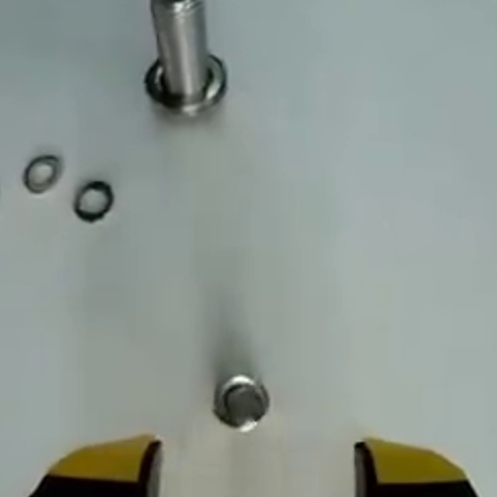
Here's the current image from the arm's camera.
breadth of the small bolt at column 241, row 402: 20 millimeters
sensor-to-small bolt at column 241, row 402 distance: 151 millimeters
